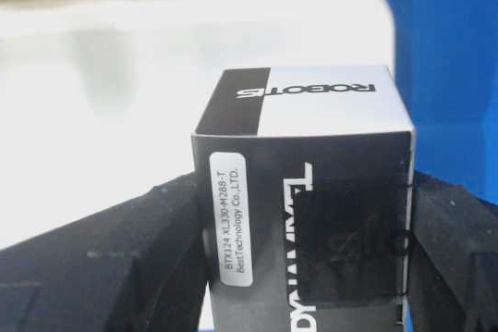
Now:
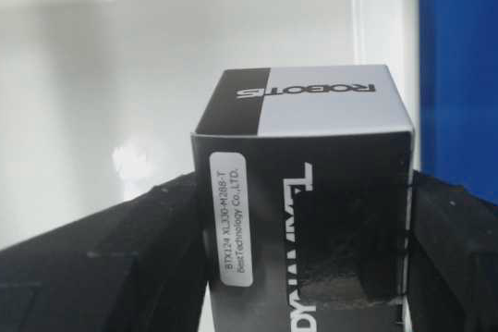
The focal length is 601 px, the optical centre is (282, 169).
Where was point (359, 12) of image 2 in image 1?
[343, 39]
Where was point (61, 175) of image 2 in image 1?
[90, 169]
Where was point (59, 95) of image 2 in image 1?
[90, 103]
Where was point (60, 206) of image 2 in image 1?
[89, 195]
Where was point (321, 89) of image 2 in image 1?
moved
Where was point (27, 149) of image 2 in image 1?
[62, 147]
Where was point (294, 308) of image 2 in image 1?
moved
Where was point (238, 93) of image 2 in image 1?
moved
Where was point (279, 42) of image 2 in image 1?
[275, 62]
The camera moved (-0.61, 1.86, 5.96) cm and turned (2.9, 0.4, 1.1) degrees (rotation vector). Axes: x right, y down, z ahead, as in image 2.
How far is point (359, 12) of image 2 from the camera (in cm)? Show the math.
Match in image 1: (343, 39)
Lens distortion: small
With the camera's turn undone = (343, 39) rotated by (-2.9, -0.4, -1.1) degrees = (336, 70)
Disparity in y = 70 - 12 = 58 px
Pixels from centre = 70 - 169 = -99 px
Depth = (focal length * move down - pixels from centre * move ahead) / disparity = (601 * 1.86 - (-99) * 5.96) / 58 = (1117.86 - (-590.04)) / 58 = 1707.9 / 58 = 29.4 cm
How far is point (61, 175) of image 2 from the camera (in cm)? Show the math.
Match in image 1: (90, 169)
Lens distortion: small
With the camera's turn undone = (90, 169) rotated by (-2.9, -0.4, -1.1) degrees = (85, 203)
Disparity in y = 203 - 175 = 28 px
Pixels from centre = 203 - 169 = 34 px
Depth = (focal length * move down - pixels from centre * move ahead) / disparity = (601 * 1.86 - 34 * 5.96) / 28 = (1117.86 - 202.64) / 28 = 915.22 / 28 = 32.7 cm
